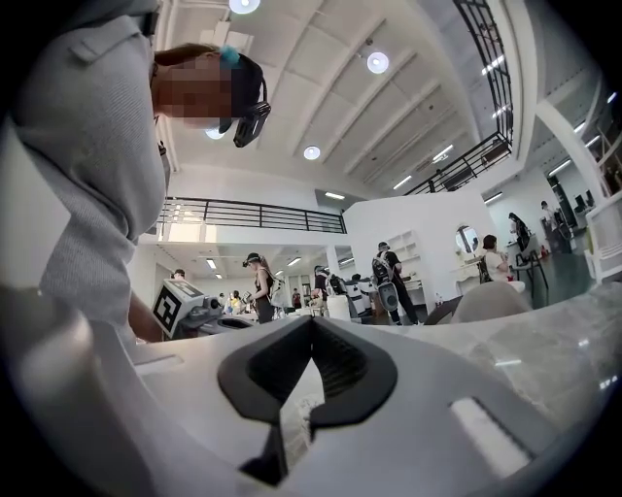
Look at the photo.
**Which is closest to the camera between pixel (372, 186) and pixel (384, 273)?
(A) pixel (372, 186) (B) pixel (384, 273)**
B

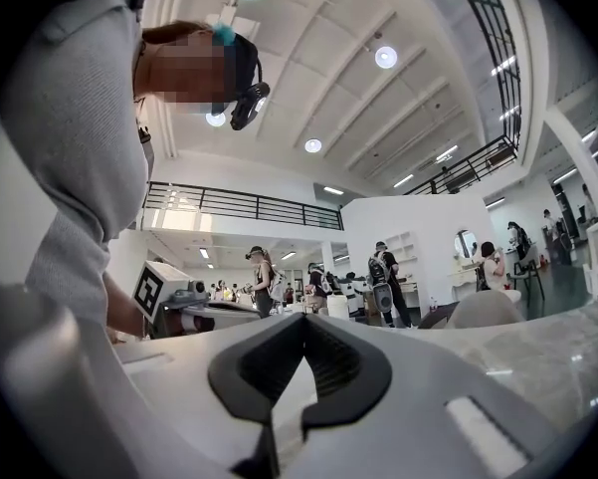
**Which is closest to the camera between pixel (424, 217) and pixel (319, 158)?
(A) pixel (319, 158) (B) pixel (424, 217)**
B

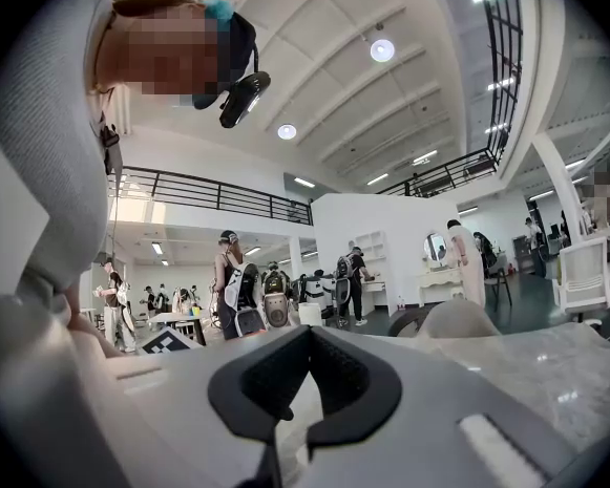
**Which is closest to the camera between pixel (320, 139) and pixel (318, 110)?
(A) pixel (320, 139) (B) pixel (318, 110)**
B

